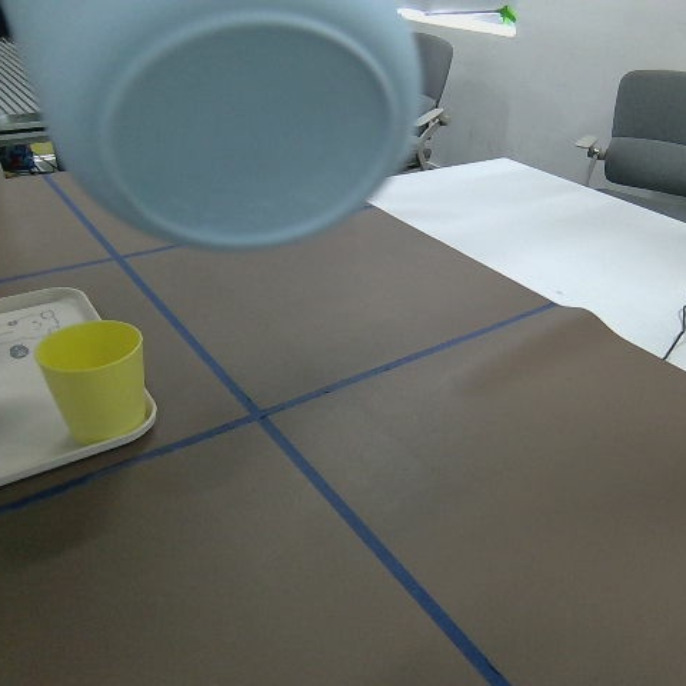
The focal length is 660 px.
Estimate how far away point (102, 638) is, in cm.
40.1
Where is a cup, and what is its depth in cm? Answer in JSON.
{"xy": [70, 358], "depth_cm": 54.3}
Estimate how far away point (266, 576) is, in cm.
44.8
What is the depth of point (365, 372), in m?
0.667
